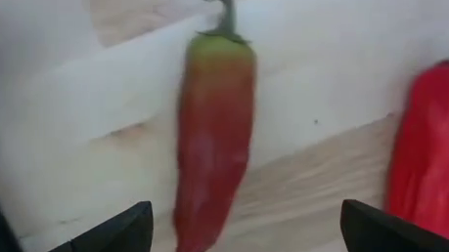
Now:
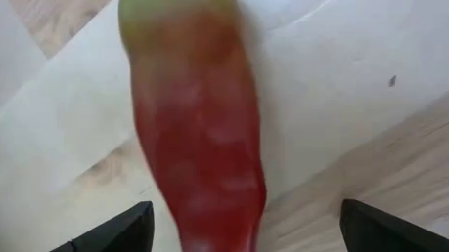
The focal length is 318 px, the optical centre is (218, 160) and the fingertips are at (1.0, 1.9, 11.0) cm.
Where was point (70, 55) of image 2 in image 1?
[125, 51]
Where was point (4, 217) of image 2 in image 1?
[13, 156]
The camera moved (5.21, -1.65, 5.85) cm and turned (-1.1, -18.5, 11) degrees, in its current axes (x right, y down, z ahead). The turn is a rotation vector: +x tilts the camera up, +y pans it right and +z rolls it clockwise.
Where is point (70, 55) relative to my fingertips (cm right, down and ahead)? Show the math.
In image 1: (125, 51)
Lens distortion: small
Without the rotation = (125, 51) rotated by (1.1, 18.5, -11) degrees = (211, 59)
Parallax in x = 211 − 70 = 141 px
Pixels from centre = 211 − 218 = -7 px
Depth = (focal length × move right − pixels from centre × move ahead) / parallax = (318 × 5.21 − (-7) × 5.85) / 141 = (1656.78 − (-40.95)) / 141 = 1697.73 / 141 = 12.0 cm
Right of the camera = (x − centre x) × depth / focal length = (70 − 218) × 12.0 / 318 = -5.6 cm
Down from the camera = (y − centre y) × depth / focal length = (55 − 160) × 12.0 / 318 = -4.0 cm
From the fingertips = (right, down, depth) − fingertips = (-5.6, -4.0, 12.0) − (1.0, 1.9, 11.0) = (-6.6, -5.9, 1.0) cm
Between the fingers? no
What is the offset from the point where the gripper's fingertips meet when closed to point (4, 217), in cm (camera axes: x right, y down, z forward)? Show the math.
In image 1: (13, 156)
Lens distortion: small
Without the rotation = (13, 156) rotated by (1.1, 18.5, -11) degrees = (138, 176)
Parallax in x = 138 − 4 = 134 px
Pixels from centre = 138 − 218 = -80 px
Depth = (focal length × move right − pixels from centre × move ahead) / parallax = (318 × 5.21 − (-80) × 5.85) / 134 = (1656.78 − (-468)) / 134 = 2124.78 / 134 = 15.9 cm
Right of the camera = (x − centre x) × depth / focal length = (4 − 218) × 15.9 / 318 = -10.7 cm
Down from the camera = (y − centre y) × depth / focal length = (217 − 160) × 15.9 / 318 = 2.9 cm
From the fingertips = (right, down, depth) − fingertips = (-10.7, 2.9, 15.9) − (1.0, 1.9, 11.0) = (-11.7, 1.0, 4.9) cm
Between the fingers? no
